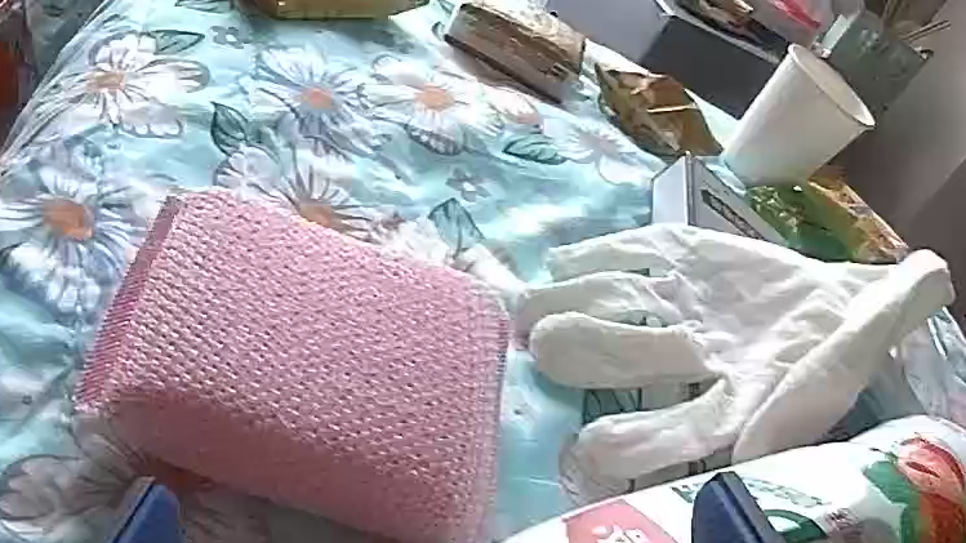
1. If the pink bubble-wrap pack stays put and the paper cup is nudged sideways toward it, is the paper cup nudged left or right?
left
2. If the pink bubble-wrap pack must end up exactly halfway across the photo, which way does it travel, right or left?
right
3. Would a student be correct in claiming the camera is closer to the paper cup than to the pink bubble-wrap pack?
no
